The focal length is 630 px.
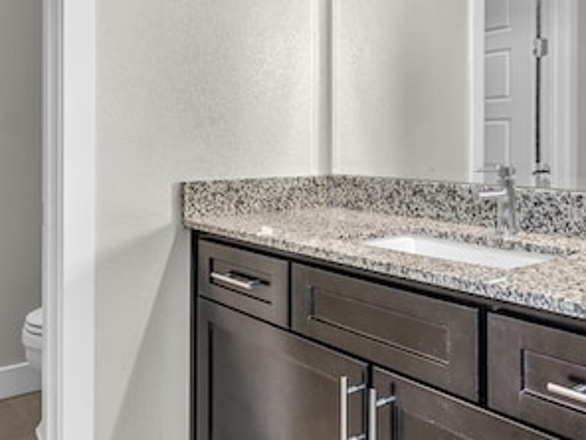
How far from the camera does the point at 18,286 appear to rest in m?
2.53

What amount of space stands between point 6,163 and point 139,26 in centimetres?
121

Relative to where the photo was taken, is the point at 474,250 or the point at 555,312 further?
the point at 474,250

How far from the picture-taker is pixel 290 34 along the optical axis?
189 centimetres

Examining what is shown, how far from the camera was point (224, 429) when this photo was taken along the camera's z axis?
5.35ft

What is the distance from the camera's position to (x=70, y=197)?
147cm

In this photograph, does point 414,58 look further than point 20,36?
No

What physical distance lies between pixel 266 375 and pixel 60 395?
50cm

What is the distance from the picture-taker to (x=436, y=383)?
1118 millimetres

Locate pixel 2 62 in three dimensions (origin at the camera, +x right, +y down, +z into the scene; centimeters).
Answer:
(-117, -63, 239)

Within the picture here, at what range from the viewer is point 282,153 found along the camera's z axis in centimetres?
190

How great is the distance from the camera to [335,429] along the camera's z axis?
1.31m

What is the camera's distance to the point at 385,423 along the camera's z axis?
1.21 metres

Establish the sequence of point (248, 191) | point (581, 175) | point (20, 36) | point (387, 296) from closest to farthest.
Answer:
point (387, 296) → point (581, 175) → point (248, 191) → point (20, 36)

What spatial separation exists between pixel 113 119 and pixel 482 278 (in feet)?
3.15

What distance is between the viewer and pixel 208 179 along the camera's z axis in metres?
1.73

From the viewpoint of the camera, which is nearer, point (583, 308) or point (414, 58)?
point (583, 308)

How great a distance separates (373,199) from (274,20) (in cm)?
61

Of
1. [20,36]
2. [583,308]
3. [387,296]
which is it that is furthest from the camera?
[20,36]

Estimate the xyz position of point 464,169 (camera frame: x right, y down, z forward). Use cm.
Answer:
(46, -14, 176)

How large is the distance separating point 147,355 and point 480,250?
0.87m

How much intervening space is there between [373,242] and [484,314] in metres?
0.50

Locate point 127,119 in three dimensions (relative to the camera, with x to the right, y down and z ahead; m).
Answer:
(-0.42, -0.26, 1.56)
